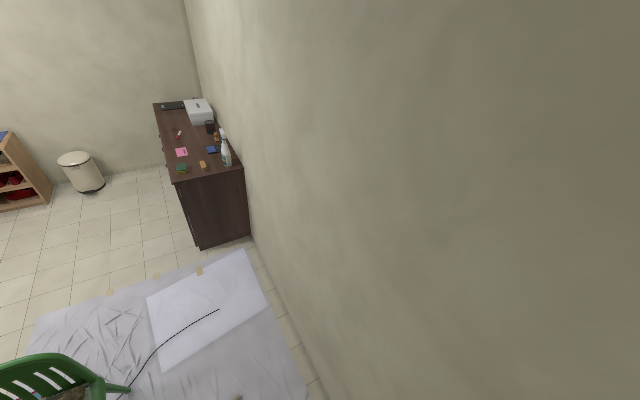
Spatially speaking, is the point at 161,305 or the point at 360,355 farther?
the point at 161,305

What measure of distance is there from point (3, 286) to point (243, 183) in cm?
188.6

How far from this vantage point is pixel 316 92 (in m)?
0.758

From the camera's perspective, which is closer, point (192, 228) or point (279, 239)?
point (279, 239)

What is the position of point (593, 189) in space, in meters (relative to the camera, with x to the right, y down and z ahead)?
(0.319, -0.012, 0.294)

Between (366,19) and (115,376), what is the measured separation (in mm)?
2219

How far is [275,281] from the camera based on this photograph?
205.6 cm

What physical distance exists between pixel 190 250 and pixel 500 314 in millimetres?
2349

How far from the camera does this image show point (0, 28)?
73.76 inches

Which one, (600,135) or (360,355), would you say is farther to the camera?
(360,355)

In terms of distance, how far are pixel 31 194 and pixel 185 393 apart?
2.502 metres

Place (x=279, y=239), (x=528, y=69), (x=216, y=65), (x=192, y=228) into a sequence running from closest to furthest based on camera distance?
(x=528, y=69) → (x=279, y=239) → (x=216, y=65) → (x=192, y=228)

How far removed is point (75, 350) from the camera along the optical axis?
1603 mm

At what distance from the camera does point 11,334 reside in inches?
64.55

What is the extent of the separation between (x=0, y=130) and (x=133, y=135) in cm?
94.1

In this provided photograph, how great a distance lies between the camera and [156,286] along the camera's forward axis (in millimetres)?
1975

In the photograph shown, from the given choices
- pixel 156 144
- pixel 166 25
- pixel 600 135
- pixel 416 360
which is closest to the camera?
pixel 600 135

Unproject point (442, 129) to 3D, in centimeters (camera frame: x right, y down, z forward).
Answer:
(21.3, -12.2, 43.8)

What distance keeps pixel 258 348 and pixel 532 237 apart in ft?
6.001

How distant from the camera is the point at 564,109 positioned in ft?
0.975

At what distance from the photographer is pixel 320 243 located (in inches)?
40.87

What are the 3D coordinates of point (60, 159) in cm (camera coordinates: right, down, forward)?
(-247.5, -38.6, 240.3)

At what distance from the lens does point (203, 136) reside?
86.16 inches
